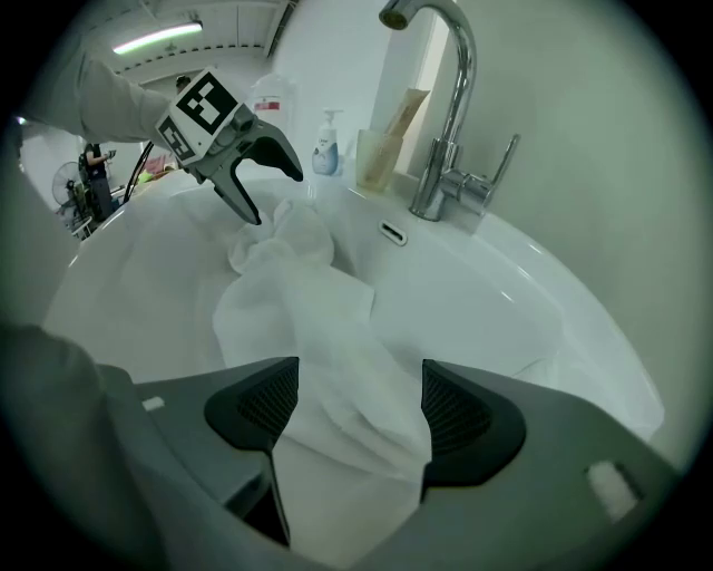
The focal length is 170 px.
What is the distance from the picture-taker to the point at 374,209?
0.830ft

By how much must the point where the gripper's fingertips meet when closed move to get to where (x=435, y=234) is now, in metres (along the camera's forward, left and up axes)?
(0.097, -0.108, 0.110)

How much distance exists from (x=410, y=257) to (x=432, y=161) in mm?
133

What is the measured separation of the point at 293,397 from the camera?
7.9cm

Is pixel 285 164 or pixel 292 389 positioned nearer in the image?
pixel 292 389

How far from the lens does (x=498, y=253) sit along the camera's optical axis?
0.18 m

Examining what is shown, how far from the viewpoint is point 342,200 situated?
0.30 meters

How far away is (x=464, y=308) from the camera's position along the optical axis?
0.541ft

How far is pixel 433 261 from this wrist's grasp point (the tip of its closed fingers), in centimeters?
15.0

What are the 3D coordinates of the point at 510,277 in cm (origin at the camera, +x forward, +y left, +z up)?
(15.7, -18.0, 0.2)

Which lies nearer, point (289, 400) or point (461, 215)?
point (289, 400)

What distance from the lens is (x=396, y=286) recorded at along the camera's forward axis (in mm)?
219

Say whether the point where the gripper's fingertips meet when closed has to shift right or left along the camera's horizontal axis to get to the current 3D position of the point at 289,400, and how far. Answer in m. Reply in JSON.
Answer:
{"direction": "left", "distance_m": 0.029}

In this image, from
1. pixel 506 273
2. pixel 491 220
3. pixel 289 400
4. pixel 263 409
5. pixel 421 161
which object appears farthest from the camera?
pixel 421 161

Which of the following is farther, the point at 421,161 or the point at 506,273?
the point at 421,161

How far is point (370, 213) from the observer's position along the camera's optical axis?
256 mm

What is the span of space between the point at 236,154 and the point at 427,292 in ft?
0.95

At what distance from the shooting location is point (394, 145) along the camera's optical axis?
0.24m

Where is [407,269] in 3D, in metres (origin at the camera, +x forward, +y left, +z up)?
(0.209, -0.064, 0.012)

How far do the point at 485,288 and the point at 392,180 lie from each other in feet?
0.80

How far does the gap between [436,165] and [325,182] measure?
0.25m

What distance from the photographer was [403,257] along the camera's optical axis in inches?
8.42

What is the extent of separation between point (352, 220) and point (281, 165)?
14.4cm

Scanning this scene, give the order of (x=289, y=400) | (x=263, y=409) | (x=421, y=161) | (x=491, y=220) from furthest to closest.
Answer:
(x=421, y=161), (x=491, y=220), (x=289, y=400), (x=263, y=409)

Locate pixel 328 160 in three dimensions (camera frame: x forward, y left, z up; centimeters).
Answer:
(36.3, 7.2, 29.3)

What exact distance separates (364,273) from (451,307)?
0.429ft

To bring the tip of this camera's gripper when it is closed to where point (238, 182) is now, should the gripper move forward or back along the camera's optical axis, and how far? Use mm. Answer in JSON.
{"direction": "forward", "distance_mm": 57}
